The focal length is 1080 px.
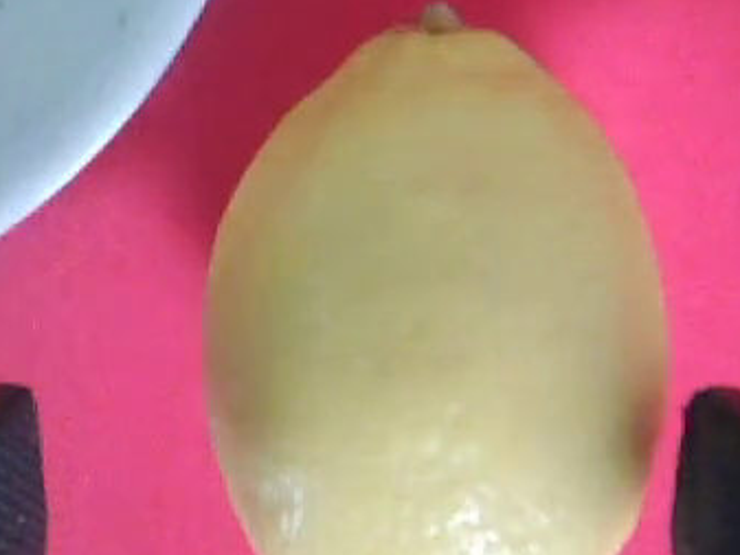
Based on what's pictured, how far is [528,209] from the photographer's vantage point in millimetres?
114

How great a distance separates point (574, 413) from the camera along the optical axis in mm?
114

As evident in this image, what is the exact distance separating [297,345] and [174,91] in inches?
2.15

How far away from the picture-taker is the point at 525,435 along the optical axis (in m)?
0.113

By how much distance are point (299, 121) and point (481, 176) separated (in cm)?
2.4

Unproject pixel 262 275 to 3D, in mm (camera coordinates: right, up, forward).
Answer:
(-12, 0, 119)

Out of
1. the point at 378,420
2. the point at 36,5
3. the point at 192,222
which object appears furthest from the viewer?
the point at 192,222

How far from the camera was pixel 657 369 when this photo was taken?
0.124 metres

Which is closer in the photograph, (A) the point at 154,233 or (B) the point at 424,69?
(B) the point at 424,69

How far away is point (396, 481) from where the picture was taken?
11.3 centimetres

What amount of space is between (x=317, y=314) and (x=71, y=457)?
7.2cm

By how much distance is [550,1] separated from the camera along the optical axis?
0.486 ft

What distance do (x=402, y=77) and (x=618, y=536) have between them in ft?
0.183

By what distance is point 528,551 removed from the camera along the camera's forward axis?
11.5cm

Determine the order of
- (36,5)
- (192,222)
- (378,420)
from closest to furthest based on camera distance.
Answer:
(378,420) → (36,5) → (192,222)

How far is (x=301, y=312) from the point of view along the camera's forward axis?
0.379 ft

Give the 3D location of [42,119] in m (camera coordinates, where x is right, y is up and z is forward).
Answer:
(-0.033, 0.016, 0.109)

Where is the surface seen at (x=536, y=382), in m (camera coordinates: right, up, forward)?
(0.017, -0.011, 0.112)

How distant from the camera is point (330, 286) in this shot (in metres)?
0.114

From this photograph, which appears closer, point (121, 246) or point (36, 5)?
point (36, 5)

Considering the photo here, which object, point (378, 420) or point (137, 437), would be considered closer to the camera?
point (378, 420)

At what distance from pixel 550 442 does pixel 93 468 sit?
0.275ft
